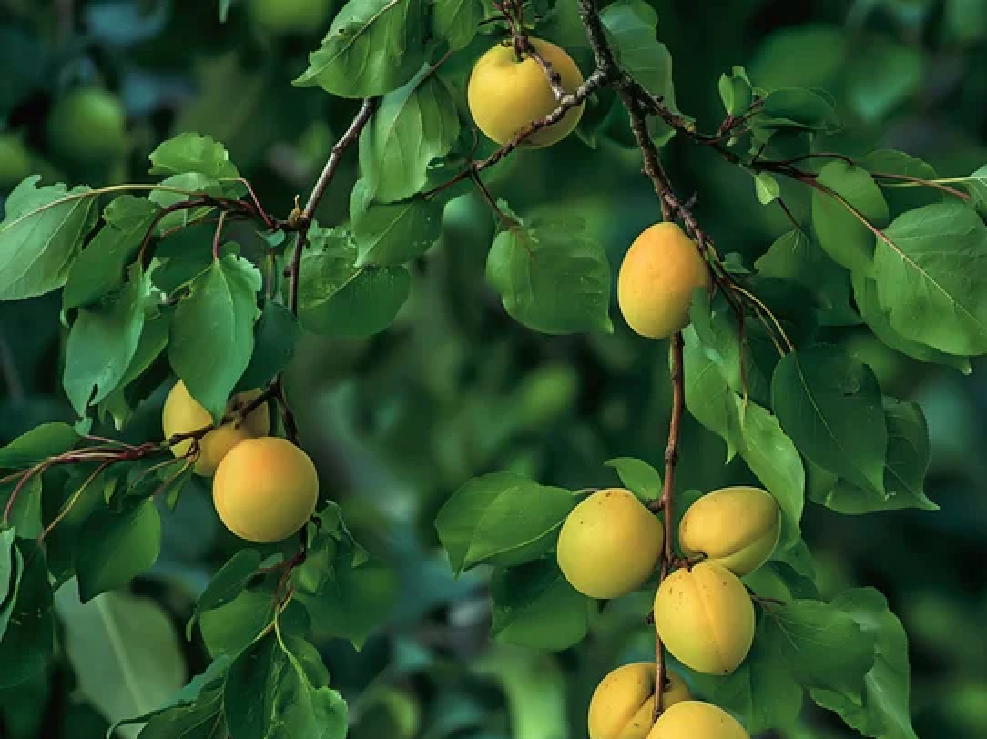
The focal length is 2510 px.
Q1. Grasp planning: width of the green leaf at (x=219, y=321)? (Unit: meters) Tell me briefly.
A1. I'd say 0.028 meters.

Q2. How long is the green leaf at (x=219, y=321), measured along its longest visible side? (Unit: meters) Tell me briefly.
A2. Around 0.052 meters, longest side.

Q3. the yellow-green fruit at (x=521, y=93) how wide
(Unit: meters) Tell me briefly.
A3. 0.041 meters

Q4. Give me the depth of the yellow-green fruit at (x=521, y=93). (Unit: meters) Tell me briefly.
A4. About 0.905 meters.

